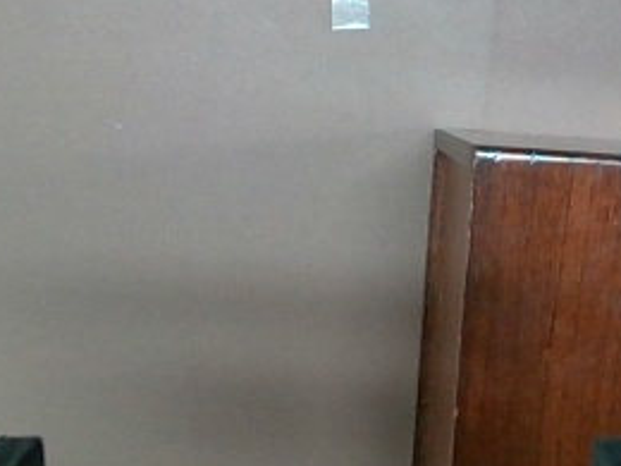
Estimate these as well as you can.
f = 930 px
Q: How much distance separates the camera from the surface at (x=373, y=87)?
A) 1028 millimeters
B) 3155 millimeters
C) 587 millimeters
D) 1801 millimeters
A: C
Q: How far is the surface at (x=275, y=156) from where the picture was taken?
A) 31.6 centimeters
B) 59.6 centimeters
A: B
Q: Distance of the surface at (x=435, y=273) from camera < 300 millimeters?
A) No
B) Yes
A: A
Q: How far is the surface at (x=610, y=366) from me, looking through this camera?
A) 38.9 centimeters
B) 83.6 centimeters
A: A
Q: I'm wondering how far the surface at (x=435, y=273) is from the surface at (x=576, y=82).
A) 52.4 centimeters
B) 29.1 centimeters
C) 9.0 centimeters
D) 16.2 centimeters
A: D
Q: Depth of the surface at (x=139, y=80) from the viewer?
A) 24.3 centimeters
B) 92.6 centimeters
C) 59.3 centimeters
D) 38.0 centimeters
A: C
